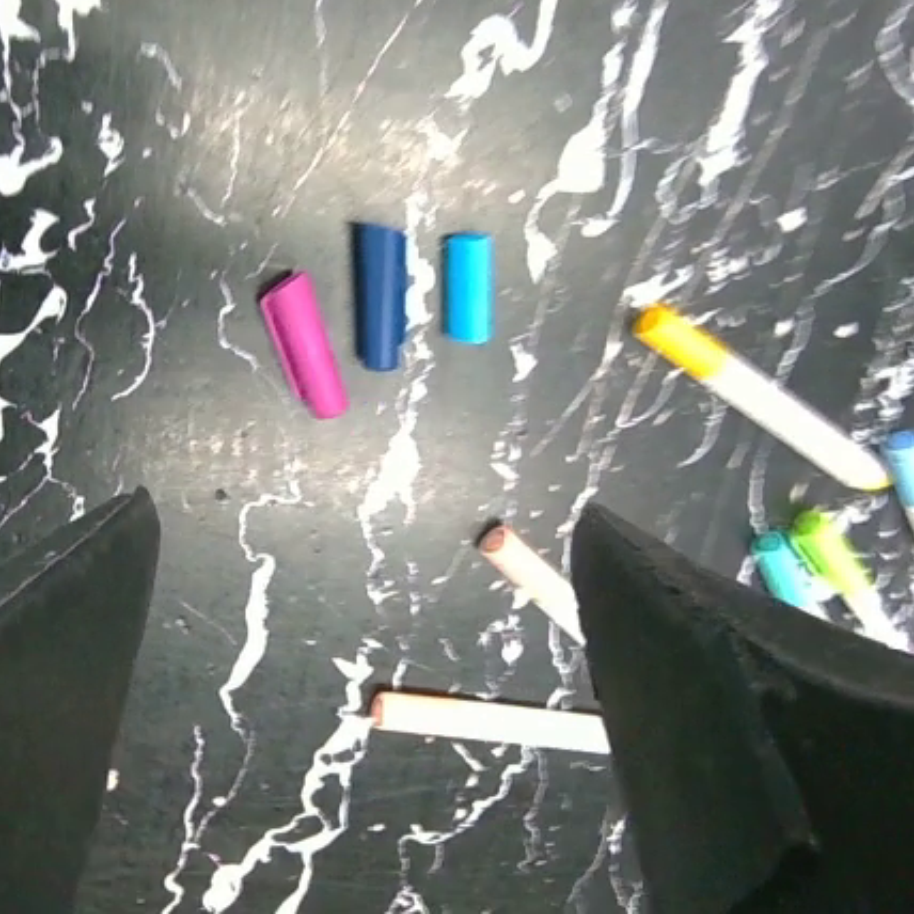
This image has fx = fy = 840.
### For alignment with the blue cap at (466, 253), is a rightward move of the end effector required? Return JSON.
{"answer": true}

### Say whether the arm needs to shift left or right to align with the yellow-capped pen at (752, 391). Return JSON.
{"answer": "right"}

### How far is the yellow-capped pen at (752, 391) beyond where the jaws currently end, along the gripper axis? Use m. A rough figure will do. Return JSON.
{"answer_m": 0.10}

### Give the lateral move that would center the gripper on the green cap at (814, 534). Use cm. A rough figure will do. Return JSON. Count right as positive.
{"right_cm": 16}

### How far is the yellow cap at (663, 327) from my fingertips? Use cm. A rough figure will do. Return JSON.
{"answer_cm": 15}

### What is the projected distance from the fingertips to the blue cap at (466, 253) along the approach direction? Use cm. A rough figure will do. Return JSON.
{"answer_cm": 11}

